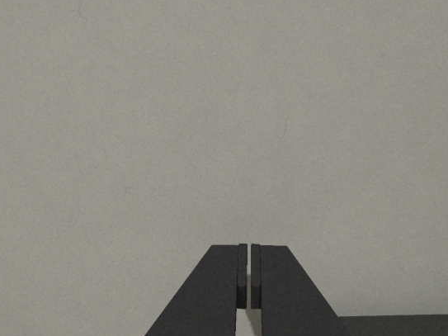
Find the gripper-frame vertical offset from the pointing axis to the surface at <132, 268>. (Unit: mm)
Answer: 9 down
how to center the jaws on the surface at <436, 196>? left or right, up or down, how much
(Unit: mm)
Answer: 48 to the right / 14 up
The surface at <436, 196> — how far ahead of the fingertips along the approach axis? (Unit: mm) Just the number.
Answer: 5
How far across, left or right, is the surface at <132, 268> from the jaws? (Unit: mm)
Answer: 32 to the left
